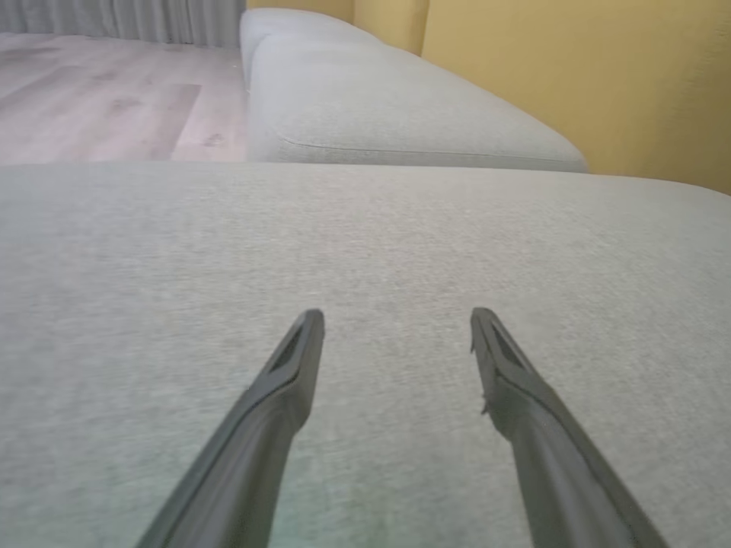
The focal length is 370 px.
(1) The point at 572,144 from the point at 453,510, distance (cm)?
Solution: 73.1 cm.
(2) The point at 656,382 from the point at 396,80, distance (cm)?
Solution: 72.1 cm.
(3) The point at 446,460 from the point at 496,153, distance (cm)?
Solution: 53.3 cm.
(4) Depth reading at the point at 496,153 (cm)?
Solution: 55.9 cm.
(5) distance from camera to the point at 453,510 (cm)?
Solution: 10.6 cm.
